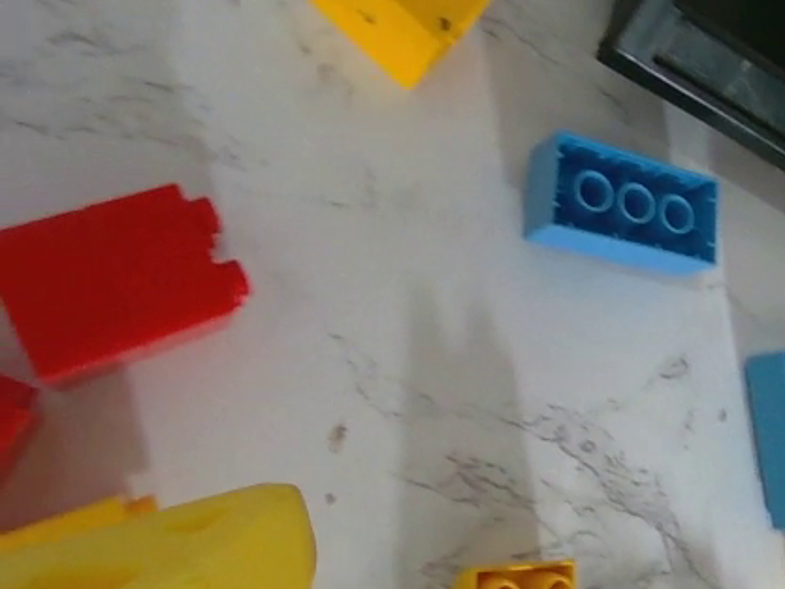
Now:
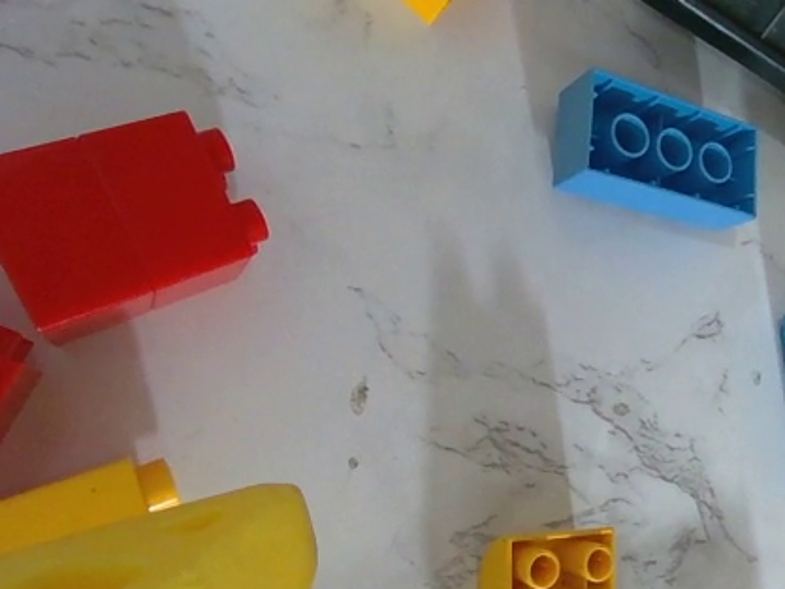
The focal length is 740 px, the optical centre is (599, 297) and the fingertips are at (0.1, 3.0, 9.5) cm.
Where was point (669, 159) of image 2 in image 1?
[632, 212]
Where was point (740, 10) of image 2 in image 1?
[700, 73]
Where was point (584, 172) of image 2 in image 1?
[549, 226]
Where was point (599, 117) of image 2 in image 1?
[565, 175]
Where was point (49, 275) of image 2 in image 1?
[52, 331]
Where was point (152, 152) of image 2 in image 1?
[146, 221]
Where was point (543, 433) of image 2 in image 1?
[511, 470]
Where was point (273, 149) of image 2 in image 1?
[261, 209]
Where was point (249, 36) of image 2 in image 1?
[241, 107]
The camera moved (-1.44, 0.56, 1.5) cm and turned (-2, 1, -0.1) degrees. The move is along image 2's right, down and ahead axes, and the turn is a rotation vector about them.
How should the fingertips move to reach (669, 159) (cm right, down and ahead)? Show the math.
Match in image 1: (632, 212)
Lens distortion: small
Without the rotation = (632, 212) rotated by (2, -1, 0.1) degrees = (619, 186)
Parallax in x = 619 - 669 = -50 px
Pixels from centre = 619 - 599 = 20 px
Depth = (focal length * move right - pixels from centre * move ahead) / parallax = (740 * (-1.44) - 20 * 1.5) / (-50) = (-1065.6 - 30) / (-50) = -1095.6 / (-50) = 21.9 cm
Right of the camera = (x - centre x) * depth / focal length = (669 - 599) * 21.9 / 740 = 2.1 cm
Down from the camera = (y - centre y) * depth / focal length = (159 - 297) * 21.9 / 740 = -4.1 cm
Offset = (right, down, depth) - fingertips = (2.1, -4.1, 21.9) - (0.1, 3.0, 9.5) = (2.0, -7.1, 12.4) cm
If I closed now, would that point be between the fingertips? no
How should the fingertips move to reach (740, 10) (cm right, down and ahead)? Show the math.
Match in image 1: (700, 73)
Lens distortion: small
Without the rotation = (700, 73) rotated by (2, -1, 0.1) degrees = (688, 45)
Parallax in x = 688 - 740 = -52 px
Pixels from centre = 688 - 599 = 89 px
Depth = (focal length * move right - pixels from centre * move ahead) / parallax = (740 * (-1.44) - 89 * 1.5) / (-52) = (-1065.6 - 133.5) / (-52) = -1199.1 / (-52) = 23.1 cm
Right of the camera = (x - centre x) * depth / focal length = (740 - 599) * 23.1 / 740 = 4.4 cm
Down from the camera = (y - centre y) * depth / focal length = (10 - 297) * 23.1 / 740 = -9.0 cm
Offset = (right, down, depth) - fingertips = (4.4, -9.0, 23.1) - (0.1, 3.0, 9.5) = (4.3, -12.0, 13.6) cm
If I closed now, would that point be between the fingertips? no
